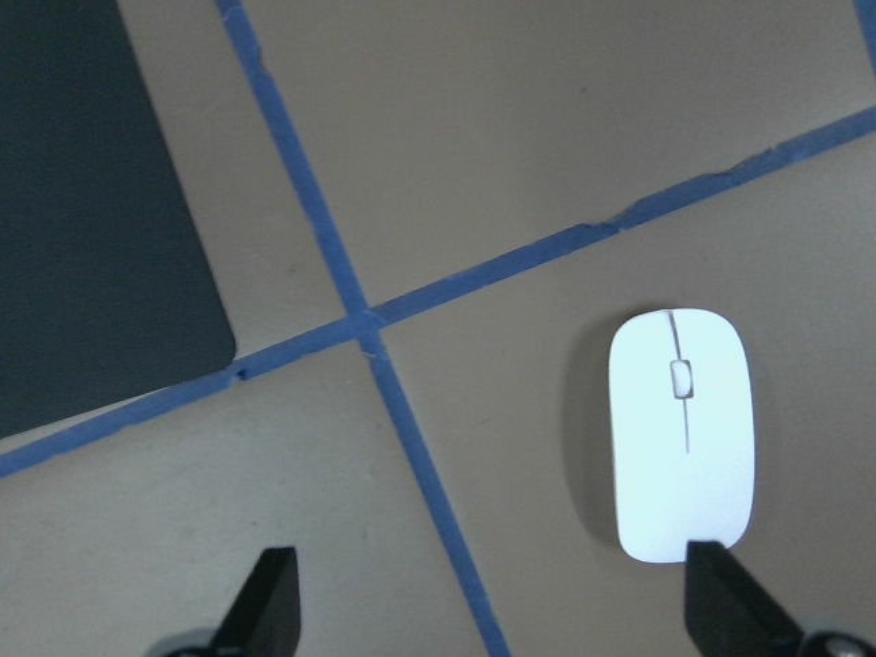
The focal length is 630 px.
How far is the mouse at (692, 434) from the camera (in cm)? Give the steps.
Physical size ~ 5.7 cm
Endpoints: (612, 439), (753, 431)
Size in the image = sqrt((753 - 612)**2 + (439 - 431)**2) = 141 px
Depth = focal length * physical size / size in the image = 630 * 5.7 / 141 = 25.5 cm
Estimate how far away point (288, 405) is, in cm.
27.8
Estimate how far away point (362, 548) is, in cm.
28.8
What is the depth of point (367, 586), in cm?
29.1
